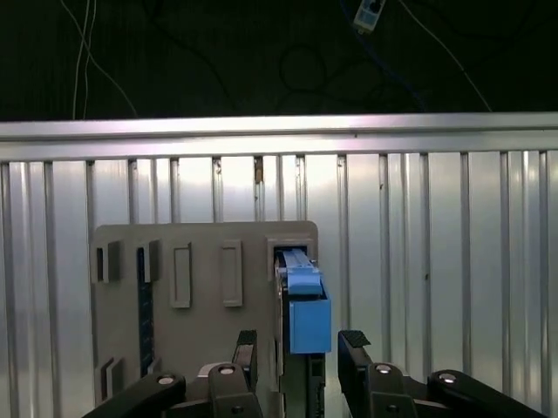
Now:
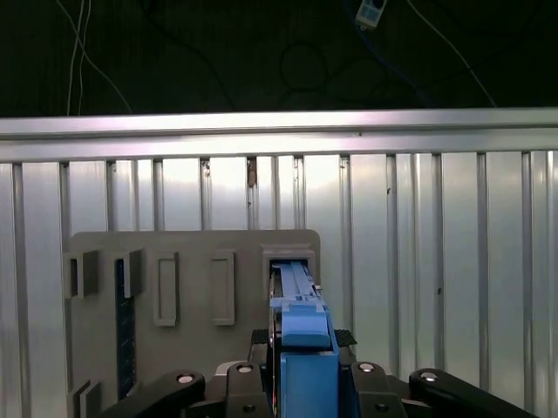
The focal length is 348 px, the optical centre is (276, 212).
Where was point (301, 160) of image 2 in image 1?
[302, 159]
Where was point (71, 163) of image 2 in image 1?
[97, 161]
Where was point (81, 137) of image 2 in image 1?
[105, 138]
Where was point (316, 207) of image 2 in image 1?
[316, 201]
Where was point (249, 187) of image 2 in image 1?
[256, 183]
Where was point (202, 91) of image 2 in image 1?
[205, 93]
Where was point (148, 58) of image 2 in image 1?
[152, 60]
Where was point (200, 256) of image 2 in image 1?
[213, 245]
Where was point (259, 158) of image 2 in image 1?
[265, 157]
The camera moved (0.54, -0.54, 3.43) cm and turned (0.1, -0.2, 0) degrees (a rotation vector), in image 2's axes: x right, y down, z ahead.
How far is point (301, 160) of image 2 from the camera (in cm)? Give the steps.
In image 1: (302, 159)
Lens distortion: small
Without the rotation = (302, 159) rotated by (-0.1, 0.2, 0) degrees = (303, 160)
Disparity in x = 303 - 301 = 2 px, too small to triangulate
Depth by eye ≈ 30.0 cm
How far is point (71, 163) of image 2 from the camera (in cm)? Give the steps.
In image 1: (97, 161)
Lens distortion: small
Without the rotation = (97, 161) rotated by (-0.1, 0.2, 0) degrees = (99, 162)
Disparity in x = 99 - 71 = 28 px
Pixels from centre = 99 - 276 = -177 px
Depth = (focal length × move right - pixels from centre × move ahead) / disparity = (348 × 0.54 - (-177) × 3.43) / 28 = (187.92 - (-607.11)) / 28 = 795.03 / 28 = 28.4 cm
